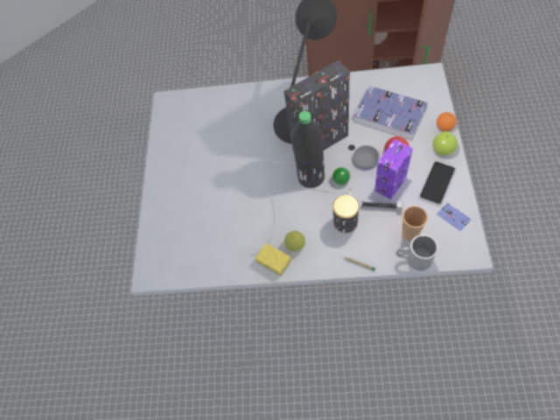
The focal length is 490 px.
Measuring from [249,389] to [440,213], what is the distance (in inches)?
43.76

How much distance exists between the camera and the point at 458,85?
2630 mm

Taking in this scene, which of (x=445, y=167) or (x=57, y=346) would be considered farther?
(x=57, y=346)

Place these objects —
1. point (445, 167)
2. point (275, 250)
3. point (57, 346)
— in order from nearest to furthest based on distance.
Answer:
point (275, 250)
point (445, 167)
point (57, 346)

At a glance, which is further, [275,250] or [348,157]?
[348,157]

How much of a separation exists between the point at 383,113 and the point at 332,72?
0.320m

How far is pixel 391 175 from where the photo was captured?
138.3 cm

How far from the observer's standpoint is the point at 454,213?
145.3 cm

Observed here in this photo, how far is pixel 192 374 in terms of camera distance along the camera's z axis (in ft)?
6.830

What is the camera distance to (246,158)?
5.342 ft

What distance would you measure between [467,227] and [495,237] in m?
0.896

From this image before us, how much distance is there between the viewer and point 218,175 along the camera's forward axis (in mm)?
1610

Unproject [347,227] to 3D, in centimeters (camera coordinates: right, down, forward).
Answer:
(19.8, 5.0, 142.1)

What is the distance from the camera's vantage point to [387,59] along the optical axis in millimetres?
2525

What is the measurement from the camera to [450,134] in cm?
150.4

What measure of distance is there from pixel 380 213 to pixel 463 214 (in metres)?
0.242

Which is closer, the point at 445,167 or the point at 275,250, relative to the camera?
the point at 275,250

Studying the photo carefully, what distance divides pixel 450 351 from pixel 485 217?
2.146 feet

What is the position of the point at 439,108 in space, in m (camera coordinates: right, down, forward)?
(0.536, -0.342, 1.635)

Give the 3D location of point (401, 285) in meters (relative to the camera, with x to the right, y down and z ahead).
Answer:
(0.537, 0.335, 2.157)

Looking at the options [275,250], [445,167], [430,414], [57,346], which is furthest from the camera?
[57,346]

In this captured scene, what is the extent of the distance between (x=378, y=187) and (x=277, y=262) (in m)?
0.386

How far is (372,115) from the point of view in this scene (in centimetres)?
160.9
